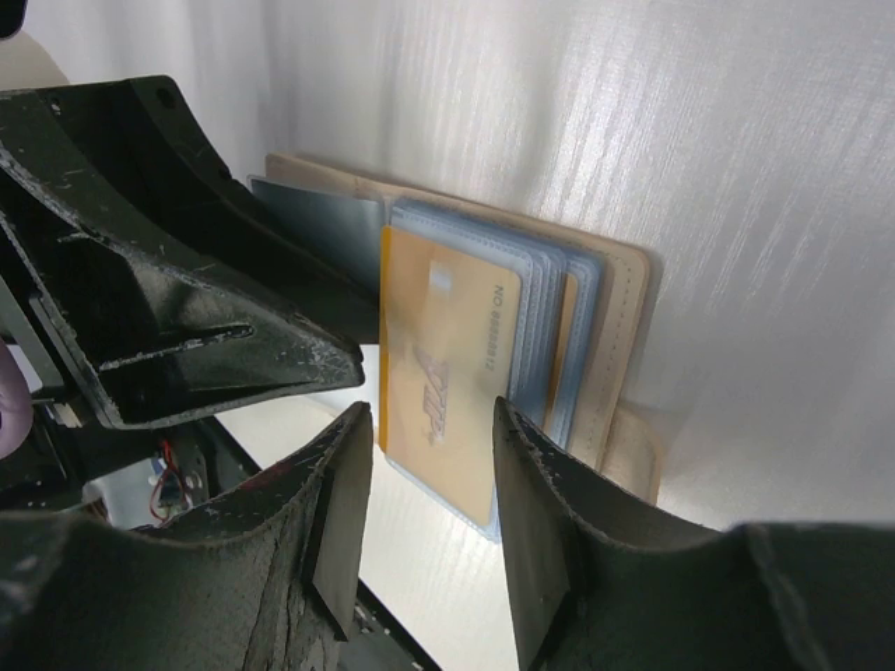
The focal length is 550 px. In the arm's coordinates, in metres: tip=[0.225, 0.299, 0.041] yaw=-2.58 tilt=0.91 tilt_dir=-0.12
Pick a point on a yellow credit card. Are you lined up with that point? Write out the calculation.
Yellow credit card: pixel (449, 304)
Where the gripper would land, going straight down: (471, 397)
Error right in the image ≈ -0.007 m
Error up in the image ≈ 0.027 m
Image right, in the arm's axes = (cos(yaw), sin(yaw)) = (cos(-2.58), sin(-2.58)) = (-0.846, -0.533)
Image up, in the arm's axes = (-sin(yaw), cos(yaw)) = (0.533, -0.846)
Move = error right · image right + error up · image up = -0.007 · (-0.846, -0.533) + 0.027 · (0.533, -0.846) = (0.020, -0.019) m
Goal = tip + move = (0.225, 0.299) + (0.020, -0.019) = (0.245, 0.280) m
Distance to move = √(0.020² + (-0.019)²) = 0.028 m
Lined up (within 0.02 m)? 0.028 ≥ 0.02, so no
